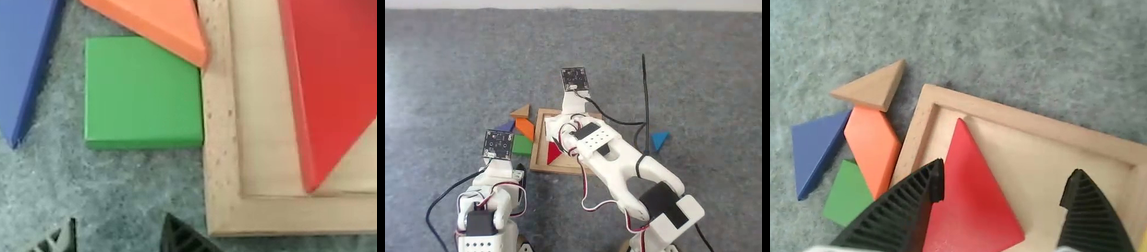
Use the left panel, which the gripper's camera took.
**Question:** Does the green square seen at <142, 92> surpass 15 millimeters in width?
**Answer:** Yes.

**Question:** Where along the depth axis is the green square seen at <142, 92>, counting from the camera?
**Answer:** Somewhere near 14.5 centimeters.

